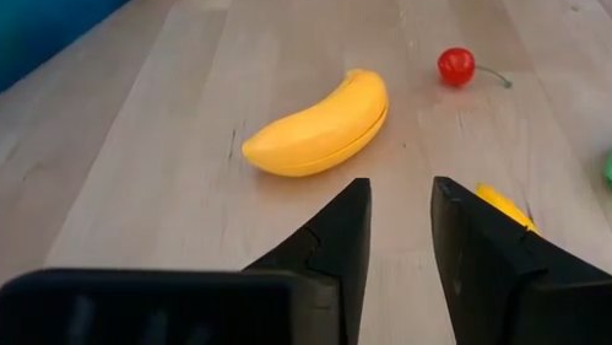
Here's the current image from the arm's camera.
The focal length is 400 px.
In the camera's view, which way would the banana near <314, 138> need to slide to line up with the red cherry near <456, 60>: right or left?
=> right
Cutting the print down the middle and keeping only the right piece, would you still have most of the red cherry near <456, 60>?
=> yes
